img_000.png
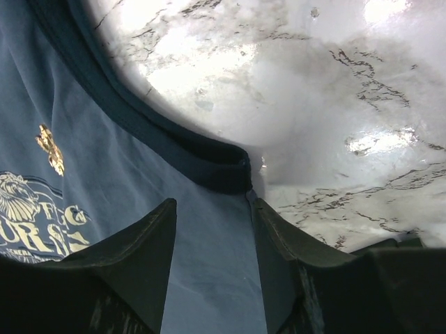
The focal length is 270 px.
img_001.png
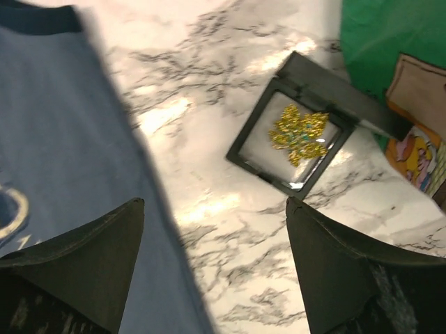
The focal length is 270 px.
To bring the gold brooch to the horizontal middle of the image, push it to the left.
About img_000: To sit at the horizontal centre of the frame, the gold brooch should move right.
